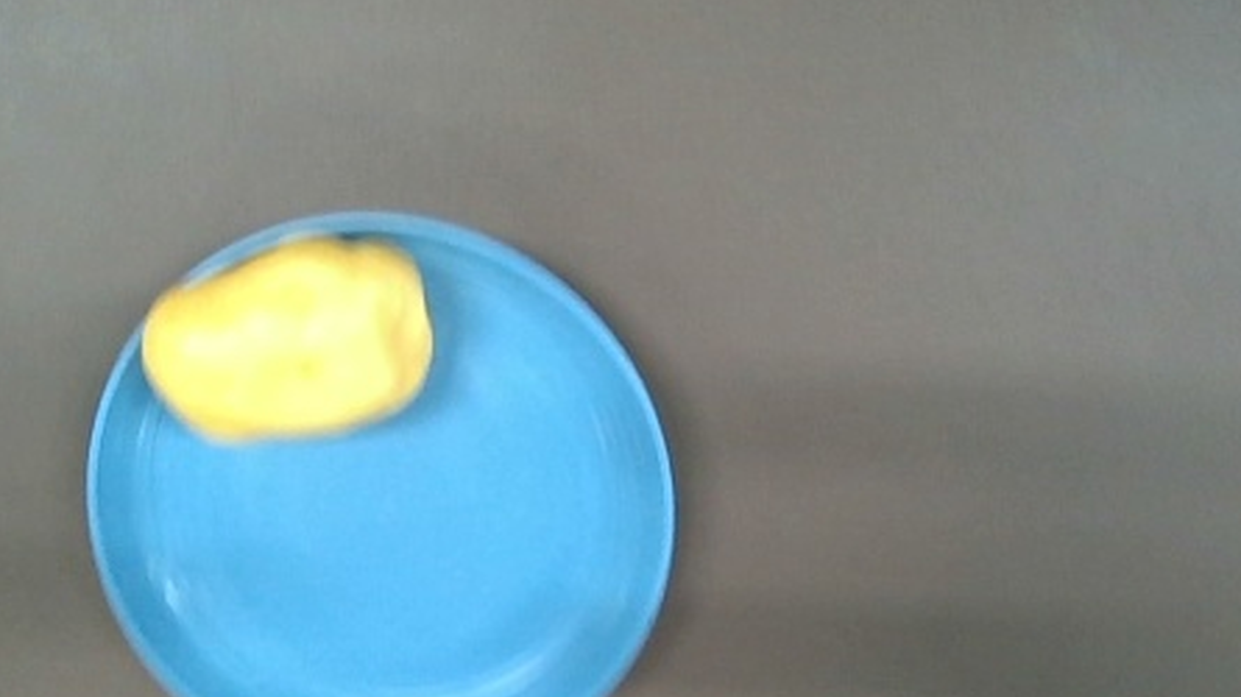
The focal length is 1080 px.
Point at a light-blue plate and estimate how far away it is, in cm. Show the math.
Position in the image: (389, 606)
Edge pixels: (90, 500), (670, 500)
Apparent size = 670 - 90 = 580 px
Physical size ≈ 19.9 cm
Depth = focal length · physical size / apparent size = 1080 · 19.9 / 580 = 37.1 cm
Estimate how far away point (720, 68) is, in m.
0.350
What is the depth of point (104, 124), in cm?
36.0
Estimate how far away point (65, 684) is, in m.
0.408
